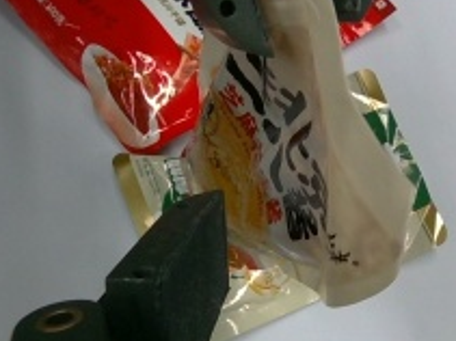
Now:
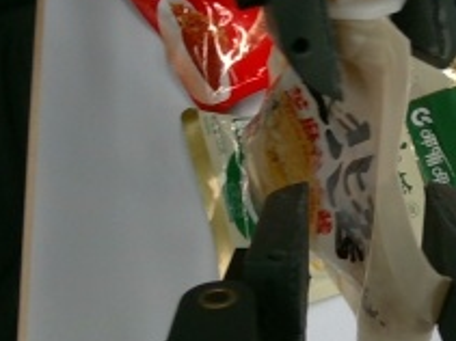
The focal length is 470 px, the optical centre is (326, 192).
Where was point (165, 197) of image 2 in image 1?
[102, 241]
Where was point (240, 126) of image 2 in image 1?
[172, 164]
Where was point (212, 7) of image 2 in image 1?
[136, 56]
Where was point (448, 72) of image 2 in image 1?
[362, 98]
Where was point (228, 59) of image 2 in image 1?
[154, 103]
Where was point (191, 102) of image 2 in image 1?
[121, 147]
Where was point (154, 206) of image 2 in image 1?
[91, 251]
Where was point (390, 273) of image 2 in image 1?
moved
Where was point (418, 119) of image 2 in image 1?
hidden
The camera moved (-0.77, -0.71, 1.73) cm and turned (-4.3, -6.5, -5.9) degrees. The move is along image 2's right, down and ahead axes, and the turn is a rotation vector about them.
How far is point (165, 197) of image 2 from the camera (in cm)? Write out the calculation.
In image 1: (102, 241)
Lens distortion: small
With the camera's turn undone = (102, 241) rotated by (4.3, 6.5, 5.9) degrees = (163, 185)
Disparity in y = 185 - 197 = -12 px
Pixels from centre = 185 - 192 = -7 px
Depth = (focal length * move down - pixels from centre * move ahead) / disparity = (470 * (-0.71) - (-7) * 1.73) / (-12) = (-333.7 - (-12.11)) / (-12) = -321.59 / (-12) = 26.8 cm
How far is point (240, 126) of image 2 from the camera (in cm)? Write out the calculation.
In image 1: (172, 164)
Lens distortion: small
With the camera's turn undone = (172, 164) rotated by (4.3, 6.5, 5.9) degrees = (233, 117)
Disparity in y = 117 - 126 = -9 px, too small to triangulate
Estimated depth ≈ 26.3 cm
